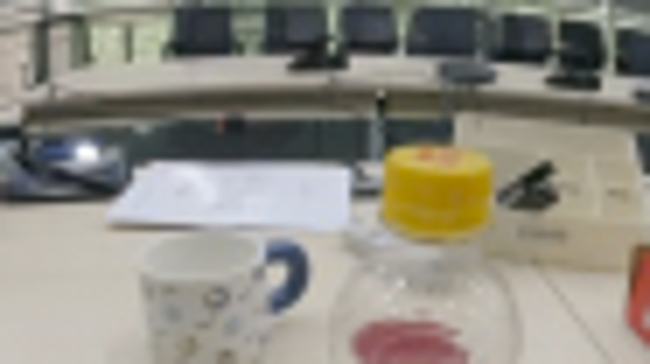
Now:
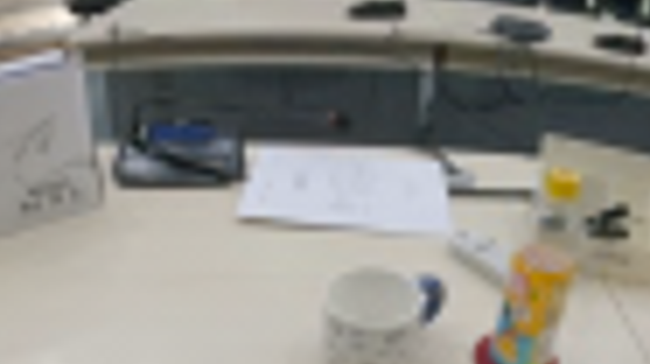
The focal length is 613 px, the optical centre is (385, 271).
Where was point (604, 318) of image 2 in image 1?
[541, 305]
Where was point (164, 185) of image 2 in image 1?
[46, 200]
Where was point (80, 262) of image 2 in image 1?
out of view
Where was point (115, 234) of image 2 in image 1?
out of view
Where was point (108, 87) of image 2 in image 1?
hidden
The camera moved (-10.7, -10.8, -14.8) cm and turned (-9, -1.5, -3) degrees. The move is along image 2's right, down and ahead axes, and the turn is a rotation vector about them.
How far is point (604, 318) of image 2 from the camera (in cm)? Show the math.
Same point in image 1: (541, 305)
Lens distortion: too large to triangulate
Depth ≈ 69.9 cm
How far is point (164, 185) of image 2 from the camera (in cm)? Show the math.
Same point in image 1: (46, 200)
Lens distortion: too large to triangulate
Depth ≈ 88.7 cm
